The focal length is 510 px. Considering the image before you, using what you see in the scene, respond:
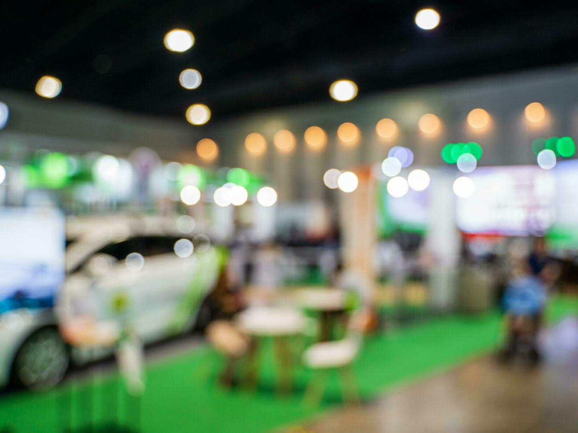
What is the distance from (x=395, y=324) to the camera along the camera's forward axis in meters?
7.11

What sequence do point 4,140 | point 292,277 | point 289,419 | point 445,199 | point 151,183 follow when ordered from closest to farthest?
point 289,419 → point 4,140 → point 151,183 → point 445,199 → point 292,277

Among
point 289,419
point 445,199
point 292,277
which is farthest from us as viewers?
point 292,277

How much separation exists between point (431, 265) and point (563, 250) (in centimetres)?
219

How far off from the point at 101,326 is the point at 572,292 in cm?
785

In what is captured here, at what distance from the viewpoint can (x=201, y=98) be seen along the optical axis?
10922 mm

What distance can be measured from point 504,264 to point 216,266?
536 cm

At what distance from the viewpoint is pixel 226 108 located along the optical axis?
11.8 meters

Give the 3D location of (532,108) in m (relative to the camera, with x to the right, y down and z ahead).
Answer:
(2.86, -1.27, 5.94)

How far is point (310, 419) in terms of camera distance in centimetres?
378

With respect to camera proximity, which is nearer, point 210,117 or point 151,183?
point 151,183

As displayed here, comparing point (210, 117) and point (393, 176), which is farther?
point (210, 117)

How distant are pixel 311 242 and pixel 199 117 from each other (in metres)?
4.07

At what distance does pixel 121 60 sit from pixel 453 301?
6.28m

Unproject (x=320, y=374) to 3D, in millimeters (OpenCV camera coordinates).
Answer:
(295, 1461, 4706)

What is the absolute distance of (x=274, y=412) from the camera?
392 cm

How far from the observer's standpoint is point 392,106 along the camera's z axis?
1023cm

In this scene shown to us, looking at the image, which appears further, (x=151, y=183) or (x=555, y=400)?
(x=151, y=183)

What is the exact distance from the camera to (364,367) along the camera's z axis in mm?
5146

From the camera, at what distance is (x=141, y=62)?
794 cm

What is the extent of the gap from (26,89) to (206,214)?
5.30 m

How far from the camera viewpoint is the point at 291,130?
1185 centimetres

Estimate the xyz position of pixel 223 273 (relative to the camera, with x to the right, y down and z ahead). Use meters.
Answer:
(-0.79, 0.68, 6.14)
